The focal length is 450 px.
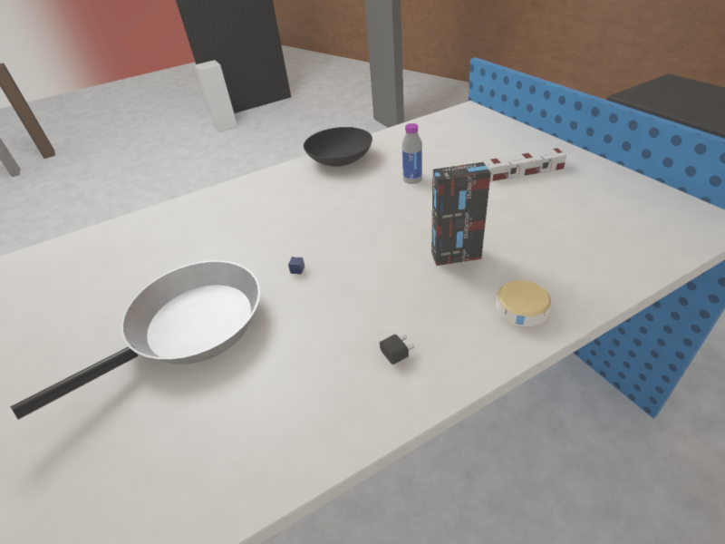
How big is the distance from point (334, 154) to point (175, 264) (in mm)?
545

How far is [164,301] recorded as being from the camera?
860 millimetres

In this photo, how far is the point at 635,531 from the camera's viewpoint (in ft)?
3.630

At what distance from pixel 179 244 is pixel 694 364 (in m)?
1.579

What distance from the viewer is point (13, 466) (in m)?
0.639

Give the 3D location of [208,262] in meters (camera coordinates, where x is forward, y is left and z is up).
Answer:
(0.882, 0.301, 0.019)

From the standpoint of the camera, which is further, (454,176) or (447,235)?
(447,235)

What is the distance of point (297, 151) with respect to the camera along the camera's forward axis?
9.348 feet

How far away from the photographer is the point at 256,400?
685 millimetres

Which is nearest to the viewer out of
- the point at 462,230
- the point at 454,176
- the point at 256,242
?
the point at 454,176

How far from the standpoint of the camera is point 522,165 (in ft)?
3.539

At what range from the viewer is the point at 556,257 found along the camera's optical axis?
0.866 meters

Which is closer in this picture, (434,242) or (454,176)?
(454,176)

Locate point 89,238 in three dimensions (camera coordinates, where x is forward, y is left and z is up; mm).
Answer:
(1063, 645, 78)

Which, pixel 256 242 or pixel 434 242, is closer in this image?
pixel 434 242

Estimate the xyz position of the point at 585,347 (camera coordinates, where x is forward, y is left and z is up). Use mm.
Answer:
(1453, -721, -244)

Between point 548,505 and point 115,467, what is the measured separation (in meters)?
1.045

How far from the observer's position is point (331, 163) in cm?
117.6

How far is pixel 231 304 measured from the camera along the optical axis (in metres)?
0.845

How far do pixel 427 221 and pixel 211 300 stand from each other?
48.1cm

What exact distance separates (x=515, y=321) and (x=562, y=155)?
0.550m

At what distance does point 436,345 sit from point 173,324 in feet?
1.550

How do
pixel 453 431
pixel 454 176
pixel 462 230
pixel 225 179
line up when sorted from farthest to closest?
pixel 225 179
pixel 453 431
pixel 462 230
pixel 454 176
